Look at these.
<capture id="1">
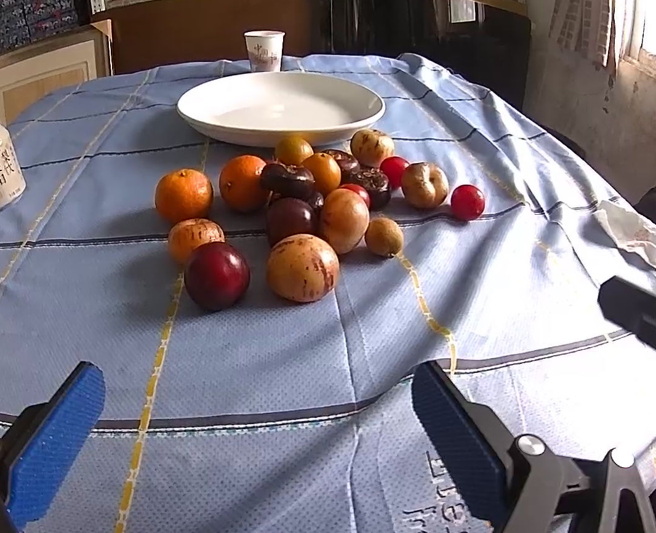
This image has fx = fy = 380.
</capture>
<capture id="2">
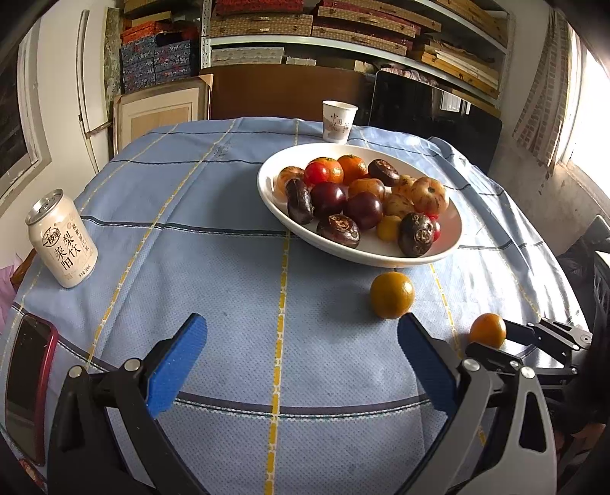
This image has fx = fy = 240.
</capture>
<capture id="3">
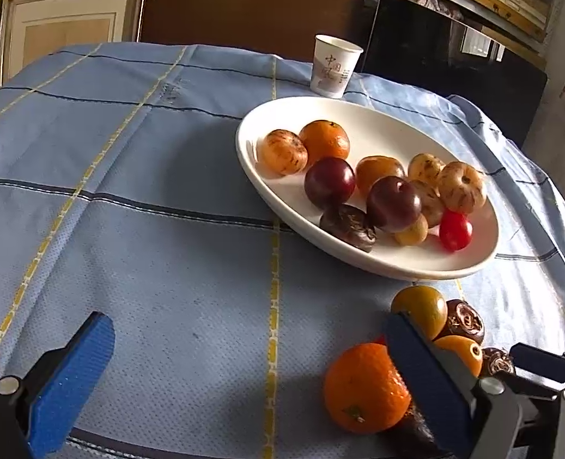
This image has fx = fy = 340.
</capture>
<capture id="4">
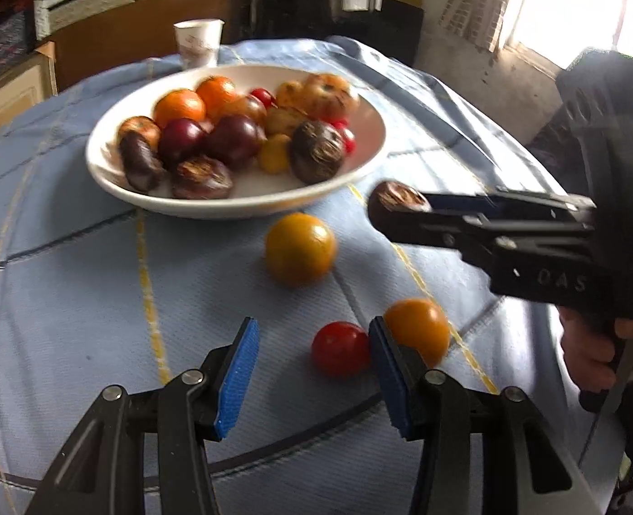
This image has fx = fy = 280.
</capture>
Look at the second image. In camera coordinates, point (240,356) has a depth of 15.1 cm.
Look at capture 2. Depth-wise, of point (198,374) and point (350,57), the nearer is point (198,374).
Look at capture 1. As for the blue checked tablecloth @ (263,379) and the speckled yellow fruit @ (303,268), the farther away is the speckled yellow fruit.
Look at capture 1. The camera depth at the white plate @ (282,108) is 48.3 cm.
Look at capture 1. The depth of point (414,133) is 46.7 cm.
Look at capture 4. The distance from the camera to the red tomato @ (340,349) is 11.3 cm.
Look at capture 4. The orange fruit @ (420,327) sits 11.2 cm from the camera.
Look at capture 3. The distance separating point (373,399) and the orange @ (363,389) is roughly 0.7 cm.
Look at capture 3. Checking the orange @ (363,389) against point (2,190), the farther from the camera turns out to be point (2,190).
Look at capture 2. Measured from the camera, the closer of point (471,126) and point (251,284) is point (251,284).
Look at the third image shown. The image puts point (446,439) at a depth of 6.7 cm.
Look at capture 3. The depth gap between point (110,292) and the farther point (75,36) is 75.4 cm.
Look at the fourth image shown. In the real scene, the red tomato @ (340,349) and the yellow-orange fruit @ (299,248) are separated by 5.1 cm, point to point.
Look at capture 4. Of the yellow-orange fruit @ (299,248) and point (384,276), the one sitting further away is point (384,276).
